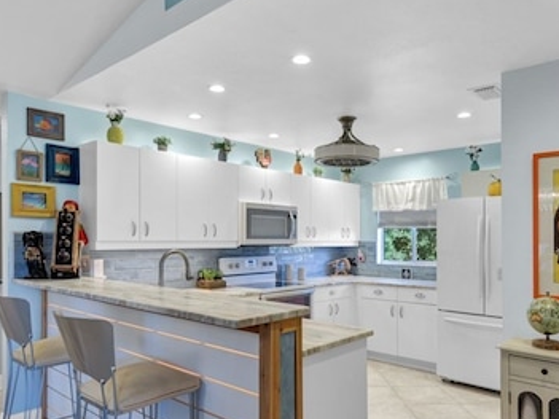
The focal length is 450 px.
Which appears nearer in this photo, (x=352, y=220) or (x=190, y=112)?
(x=190, y=112)

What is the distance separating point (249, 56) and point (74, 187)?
1929 millimetres

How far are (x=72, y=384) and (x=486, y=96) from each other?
3.47 m

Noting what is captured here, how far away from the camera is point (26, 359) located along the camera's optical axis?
8.04ft

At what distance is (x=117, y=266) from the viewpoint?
13.0 ft

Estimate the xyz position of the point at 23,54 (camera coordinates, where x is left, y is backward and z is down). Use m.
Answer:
(1.59, -2.92, -0.95)

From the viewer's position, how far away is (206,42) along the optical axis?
250cm

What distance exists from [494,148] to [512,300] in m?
2.77

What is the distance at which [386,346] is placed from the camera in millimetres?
4877

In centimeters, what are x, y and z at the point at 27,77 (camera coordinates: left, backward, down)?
(171, -318, -89)

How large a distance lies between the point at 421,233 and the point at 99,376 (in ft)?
15.2

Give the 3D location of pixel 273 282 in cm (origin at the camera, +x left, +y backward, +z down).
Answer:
(7, -515, 86)

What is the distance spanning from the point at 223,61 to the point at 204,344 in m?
1.66

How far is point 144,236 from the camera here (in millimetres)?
3798

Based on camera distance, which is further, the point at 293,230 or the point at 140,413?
the point at 293,230

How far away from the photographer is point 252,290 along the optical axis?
428 centimetres

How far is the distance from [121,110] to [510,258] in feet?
10.3

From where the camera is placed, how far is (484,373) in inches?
151

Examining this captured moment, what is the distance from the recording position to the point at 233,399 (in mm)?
1865

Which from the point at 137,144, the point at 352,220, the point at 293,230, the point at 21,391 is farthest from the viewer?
the point at 352,220

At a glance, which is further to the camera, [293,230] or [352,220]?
[352,220]

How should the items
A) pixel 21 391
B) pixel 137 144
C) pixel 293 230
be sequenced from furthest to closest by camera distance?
pixel 293 230 > pixel 137 144 > pixel 21 391

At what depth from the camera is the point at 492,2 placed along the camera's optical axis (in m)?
2.04
